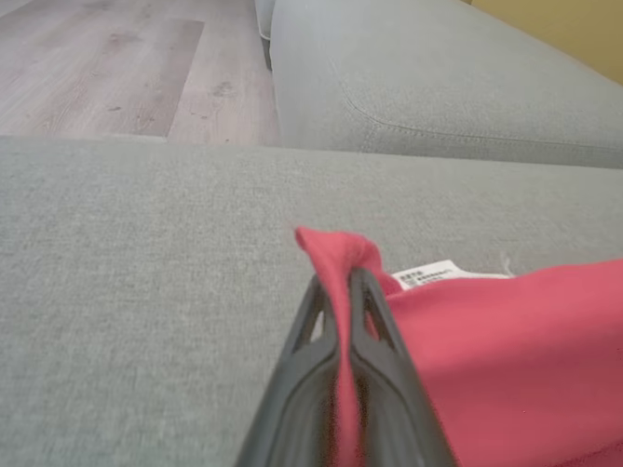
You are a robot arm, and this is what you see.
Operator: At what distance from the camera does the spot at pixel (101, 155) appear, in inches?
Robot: 11.4 inches
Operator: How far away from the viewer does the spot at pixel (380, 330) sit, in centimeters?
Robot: 8.8 centimeters
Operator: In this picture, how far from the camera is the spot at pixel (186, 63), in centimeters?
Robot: 159.2 centimeters
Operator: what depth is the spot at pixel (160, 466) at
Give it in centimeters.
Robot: 12.8 centimeters
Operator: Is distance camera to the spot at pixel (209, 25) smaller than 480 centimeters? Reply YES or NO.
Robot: YES
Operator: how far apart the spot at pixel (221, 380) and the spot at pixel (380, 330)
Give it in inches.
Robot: 3.3 inches
